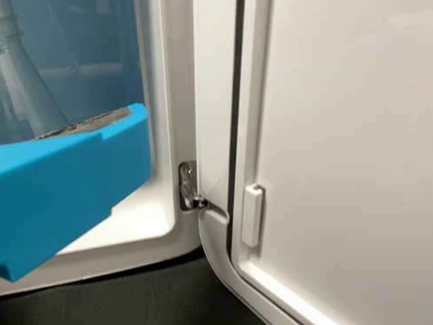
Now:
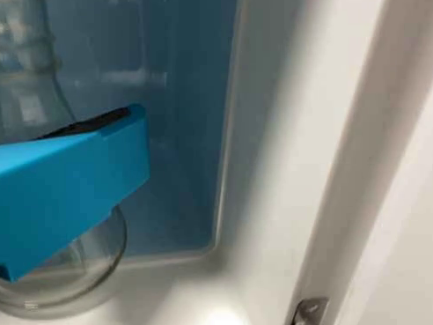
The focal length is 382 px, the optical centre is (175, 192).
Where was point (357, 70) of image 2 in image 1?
[162, 7]
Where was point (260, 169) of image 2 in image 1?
[156, 89]
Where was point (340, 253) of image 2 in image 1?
[189, 124]
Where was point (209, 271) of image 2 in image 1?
[148, 181]
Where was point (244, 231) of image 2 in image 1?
[158, 139]
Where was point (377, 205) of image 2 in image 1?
[195, 86]
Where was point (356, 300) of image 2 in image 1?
[201, 150]
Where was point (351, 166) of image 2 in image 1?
[177, 65]
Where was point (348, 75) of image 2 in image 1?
[161, 11]
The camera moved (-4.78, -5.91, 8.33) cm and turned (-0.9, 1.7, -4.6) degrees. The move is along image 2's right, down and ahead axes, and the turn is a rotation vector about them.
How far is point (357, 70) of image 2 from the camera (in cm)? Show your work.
In image 1: (162, 7)
Lens distortion: small
Without the rotation = (162, 7) rotated by (0.9, -1.7, 4.6) degrees = (166, -2)
Disparity in x = 166 - 357 = -191 px
Pixels from centre = 166 - 175 = -9 px
Depth = (focal length * move right - pixels from centre * move ahead) / disparity = (382 * (-4.78) - (-9) * 8.33) / (-191) = (-1825.96 - (-74.97)) / (-191) = -1750.99 / (-191) = 9.2 cm
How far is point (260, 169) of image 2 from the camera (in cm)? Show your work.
In image 1: (156, 89)
Lens distortion: small
Without the rotation = (156, 89) rotated by (0.9, -1.7, 4.6) degrees = (153, 81)
Disparity in x = 153 - 260 = -107 px
Pixels from centre = 153 - 175 = -22 px
Depth = (focal length * move right - pixels from centre * move ahead) / disparity = (382 * (-4.78) - (-22) * 8.33) / (-107) = (-1825.96 - (-183.26)) / (-107) = -1642.7 / (-107) = 15.4 cm
